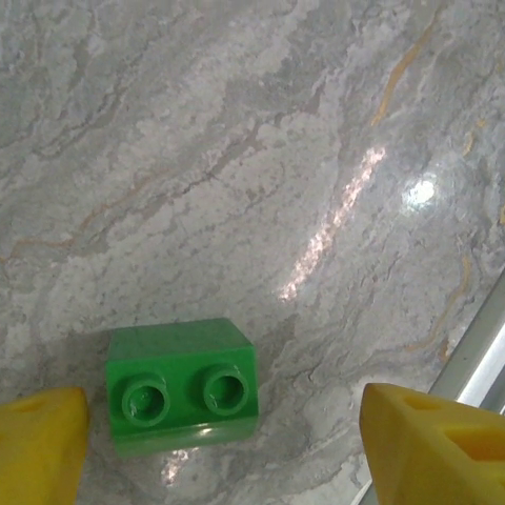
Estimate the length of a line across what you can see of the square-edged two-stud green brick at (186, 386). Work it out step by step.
Real size ≈ 3.1 cm
Opposite edges: (107, 394), (257, 379)
Size in the image = √((257 - 107)² + (394 - 379)²) = 151 px
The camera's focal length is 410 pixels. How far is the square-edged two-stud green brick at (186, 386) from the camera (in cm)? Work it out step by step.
Depth = focal length × real size / size in the image = 410 × 3.1 / 151 = 8.4 cm
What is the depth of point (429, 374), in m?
0.128
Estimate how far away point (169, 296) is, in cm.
11.2
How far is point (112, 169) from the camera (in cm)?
10.8
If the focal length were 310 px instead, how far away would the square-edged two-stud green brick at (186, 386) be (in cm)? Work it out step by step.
Depth = focal length × real size / size in the image = 310 × 3.1 / 151 = 6.4 cm
